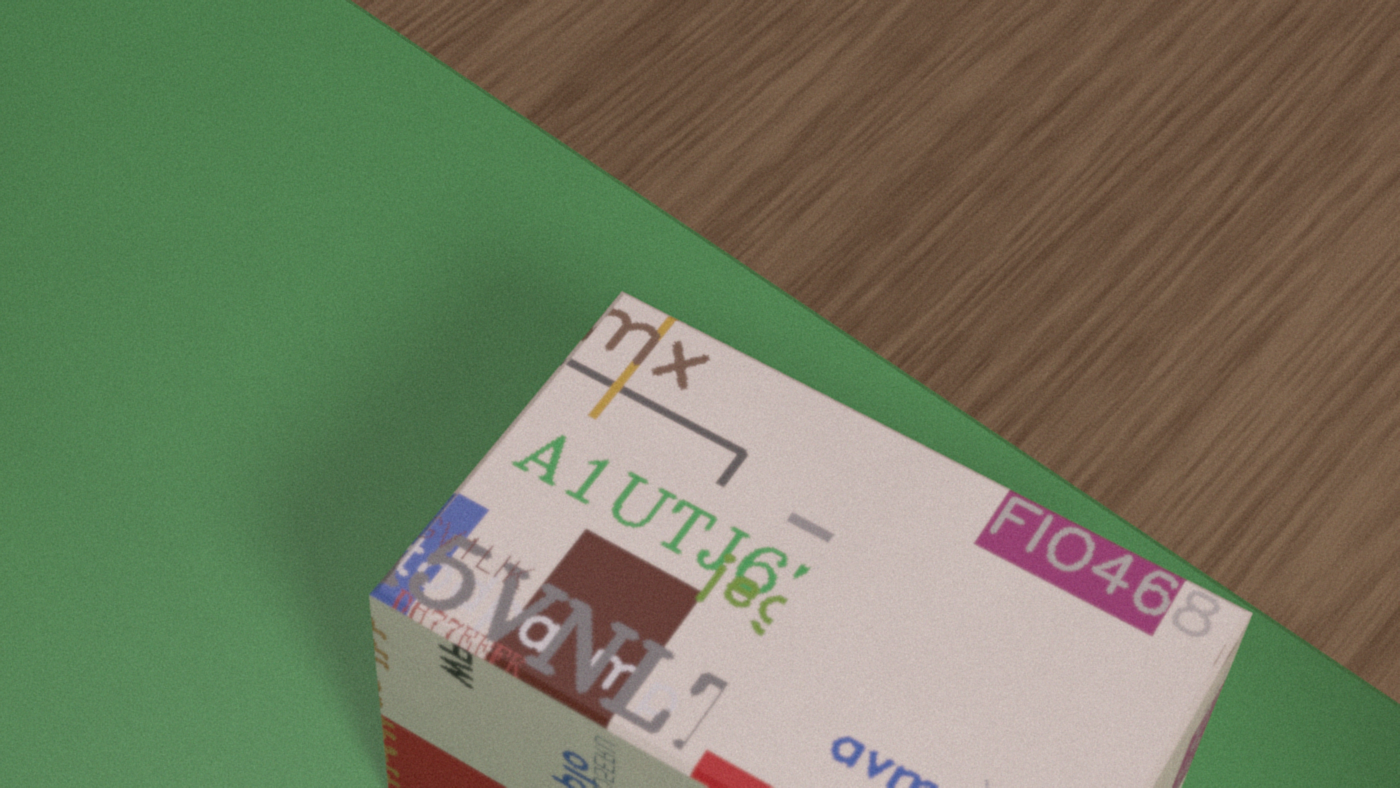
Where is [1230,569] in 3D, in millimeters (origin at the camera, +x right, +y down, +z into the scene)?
(230, 76, 1125)

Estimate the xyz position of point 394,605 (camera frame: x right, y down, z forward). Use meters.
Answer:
(-0.032, 0.022, 0.273)

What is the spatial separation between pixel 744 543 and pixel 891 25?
105.9cm

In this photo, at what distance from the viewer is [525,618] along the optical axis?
0.893 ft

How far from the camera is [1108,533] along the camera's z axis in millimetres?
339

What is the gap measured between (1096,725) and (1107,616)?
1.3 cm

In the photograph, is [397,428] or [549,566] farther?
[397,428]

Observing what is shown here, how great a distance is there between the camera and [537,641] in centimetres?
27.0

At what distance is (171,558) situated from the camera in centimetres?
32.9

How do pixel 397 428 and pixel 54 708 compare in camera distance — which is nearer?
pixel 54 708

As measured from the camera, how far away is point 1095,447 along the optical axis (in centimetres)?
116.1

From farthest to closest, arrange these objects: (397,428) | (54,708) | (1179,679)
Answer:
(397,428) → (54,708) → (1179,679)

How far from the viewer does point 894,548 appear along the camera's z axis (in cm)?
28.0

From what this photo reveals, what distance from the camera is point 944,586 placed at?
27.7 cm

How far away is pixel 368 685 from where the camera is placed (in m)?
0.320

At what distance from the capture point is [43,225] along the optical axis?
36.1cm

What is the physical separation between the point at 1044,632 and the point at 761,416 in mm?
40

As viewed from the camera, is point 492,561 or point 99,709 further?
point 99,709

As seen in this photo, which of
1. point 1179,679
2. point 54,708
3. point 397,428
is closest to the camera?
point 1179,679

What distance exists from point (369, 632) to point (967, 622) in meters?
0.086

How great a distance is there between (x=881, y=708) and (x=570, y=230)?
0.388ft

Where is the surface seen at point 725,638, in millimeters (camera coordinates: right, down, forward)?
(3, 26, 272)

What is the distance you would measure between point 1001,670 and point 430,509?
0.307 ft
